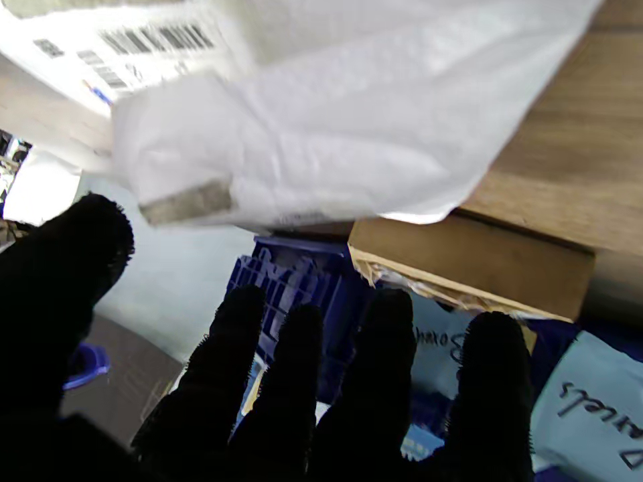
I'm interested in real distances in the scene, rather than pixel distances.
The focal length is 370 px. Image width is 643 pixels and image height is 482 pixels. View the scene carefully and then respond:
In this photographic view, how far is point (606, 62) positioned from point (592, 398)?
0.900 ft

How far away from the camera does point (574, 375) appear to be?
0.281 metres

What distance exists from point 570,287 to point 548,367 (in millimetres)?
157

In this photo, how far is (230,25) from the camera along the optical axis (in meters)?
0.097

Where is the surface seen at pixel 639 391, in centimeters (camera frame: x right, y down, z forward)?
(20.4, 9.8, 26.1)

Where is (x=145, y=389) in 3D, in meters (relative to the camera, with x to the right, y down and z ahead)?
(-0.393, 0.332, 0.764)

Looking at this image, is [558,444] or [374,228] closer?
[374,228]

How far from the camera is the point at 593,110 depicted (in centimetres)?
9.4

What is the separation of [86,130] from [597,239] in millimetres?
404

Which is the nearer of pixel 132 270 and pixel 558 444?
pixel 558 444

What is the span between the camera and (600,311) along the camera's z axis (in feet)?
0.888

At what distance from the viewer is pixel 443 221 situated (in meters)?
0.192

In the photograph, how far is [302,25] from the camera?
0.092 metres

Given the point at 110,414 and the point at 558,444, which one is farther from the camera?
the point at 110,414

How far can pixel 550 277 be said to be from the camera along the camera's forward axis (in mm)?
173

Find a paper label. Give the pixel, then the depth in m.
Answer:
(617, 416), 0.265 m

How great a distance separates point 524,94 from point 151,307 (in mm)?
882

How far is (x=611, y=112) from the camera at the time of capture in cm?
9.3

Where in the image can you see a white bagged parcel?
[330,134]
